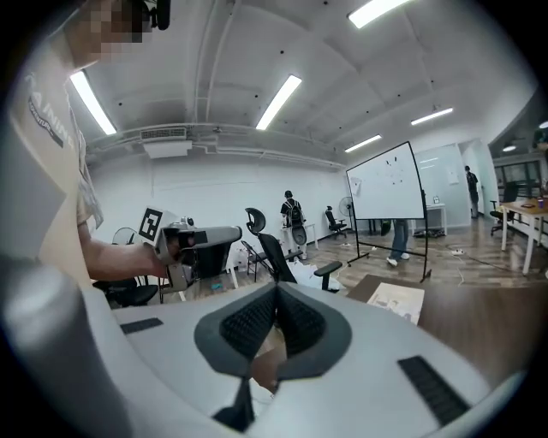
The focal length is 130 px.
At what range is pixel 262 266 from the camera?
287.9 centimetres

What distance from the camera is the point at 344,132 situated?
356.3cm

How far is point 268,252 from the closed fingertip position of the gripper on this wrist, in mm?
1074

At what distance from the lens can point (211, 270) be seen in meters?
0.227

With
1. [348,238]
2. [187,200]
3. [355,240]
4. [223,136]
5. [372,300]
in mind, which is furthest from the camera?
[348,238]

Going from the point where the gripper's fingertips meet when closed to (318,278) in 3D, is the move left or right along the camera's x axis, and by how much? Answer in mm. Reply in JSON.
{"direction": "right", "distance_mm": 384}

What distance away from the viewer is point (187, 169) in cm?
251.7

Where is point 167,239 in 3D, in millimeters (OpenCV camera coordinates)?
(-177, 32, 169)

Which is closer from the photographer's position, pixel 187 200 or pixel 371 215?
pixel 371 215

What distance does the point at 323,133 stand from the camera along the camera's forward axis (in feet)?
12.672

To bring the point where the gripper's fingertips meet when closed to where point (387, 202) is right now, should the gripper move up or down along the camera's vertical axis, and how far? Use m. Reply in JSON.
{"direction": "up", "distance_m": 0.292}

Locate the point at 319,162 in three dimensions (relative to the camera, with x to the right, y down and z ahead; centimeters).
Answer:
(149.2, -201.6, 423.7)

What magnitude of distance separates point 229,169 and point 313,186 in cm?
280.7

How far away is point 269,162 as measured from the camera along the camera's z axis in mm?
3570

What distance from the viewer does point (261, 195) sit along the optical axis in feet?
11.045

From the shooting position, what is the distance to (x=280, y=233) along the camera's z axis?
354.7cm

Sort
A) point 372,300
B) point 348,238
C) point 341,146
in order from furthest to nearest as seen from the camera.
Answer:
point 341,146, point 348,238, point 372,300

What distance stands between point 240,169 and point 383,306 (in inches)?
137.46

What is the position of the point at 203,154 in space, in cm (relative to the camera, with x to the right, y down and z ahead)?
(-180.6, -159.6, 269.7)

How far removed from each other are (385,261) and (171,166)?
4826 millimetres

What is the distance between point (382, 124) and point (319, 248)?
446.0 cm

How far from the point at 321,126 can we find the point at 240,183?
10.133 feet

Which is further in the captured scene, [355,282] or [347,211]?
[347,211]

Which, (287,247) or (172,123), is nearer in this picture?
(172,123)

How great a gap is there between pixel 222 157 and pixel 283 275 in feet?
10.414

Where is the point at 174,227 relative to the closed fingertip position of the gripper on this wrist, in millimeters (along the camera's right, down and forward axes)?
(-160, -40, 70)

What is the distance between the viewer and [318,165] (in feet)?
15.029
